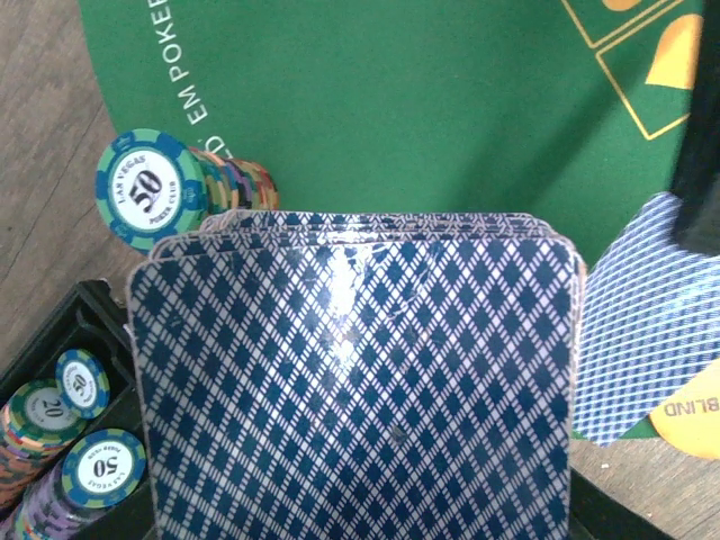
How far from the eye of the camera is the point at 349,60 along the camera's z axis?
0.680 feet

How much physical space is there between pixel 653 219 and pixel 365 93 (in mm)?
134

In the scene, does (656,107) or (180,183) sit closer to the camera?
(180,183)

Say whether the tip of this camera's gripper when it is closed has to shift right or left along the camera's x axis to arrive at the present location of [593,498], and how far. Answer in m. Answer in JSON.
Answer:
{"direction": "right", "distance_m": 0.029}

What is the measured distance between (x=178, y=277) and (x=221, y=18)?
21.4cm

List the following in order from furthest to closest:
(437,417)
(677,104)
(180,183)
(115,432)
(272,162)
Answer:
(115,432) → (272,162) → (677,104) → (180,183) → (437,417)

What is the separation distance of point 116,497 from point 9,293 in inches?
5.69

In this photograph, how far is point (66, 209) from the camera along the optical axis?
255 mm

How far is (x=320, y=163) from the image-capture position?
0.710 ft

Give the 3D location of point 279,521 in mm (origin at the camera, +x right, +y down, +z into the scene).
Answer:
(-12, 34, 60)

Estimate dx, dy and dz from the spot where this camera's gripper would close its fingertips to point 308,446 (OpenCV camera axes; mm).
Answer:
(-8, -11, -36)

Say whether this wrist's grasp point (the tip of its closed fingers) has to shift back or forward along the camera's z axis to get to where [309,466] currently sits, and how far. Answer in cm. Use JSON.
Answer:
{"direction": "back", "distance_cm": 3.5}

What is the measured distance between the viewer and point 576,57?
18.6 cm

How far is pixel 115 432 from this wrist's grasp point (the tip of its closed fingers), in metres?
0.22

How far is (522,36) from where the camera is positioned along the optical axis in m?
0.19

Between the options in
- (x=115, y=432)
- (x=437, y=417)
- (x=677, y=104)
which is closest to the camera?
(x=437, y=417)

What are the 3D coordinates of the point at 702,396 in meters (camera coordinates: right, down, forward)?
(0.145, 0.053, 0.187)

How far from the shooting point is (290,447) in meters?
0.06

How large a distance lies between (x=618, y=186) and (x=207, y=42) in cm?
20.8

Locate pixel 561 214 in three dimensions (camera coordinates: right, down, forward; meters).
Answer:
(0.087, -0.026, 0.194)

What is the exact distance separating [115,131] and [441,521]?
261mm

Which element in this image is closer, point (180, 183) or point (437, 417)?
point (437, 417)

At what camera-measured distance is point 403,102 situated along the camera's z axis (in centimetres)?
20.4

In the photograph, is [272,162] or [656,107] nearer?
[656,107]

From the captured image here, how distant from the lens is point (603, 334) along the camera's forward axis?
5.26 inches

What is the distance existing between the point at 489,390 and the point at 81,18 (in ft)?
0.95

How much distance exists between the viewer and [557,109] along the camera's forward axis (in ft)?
0.62
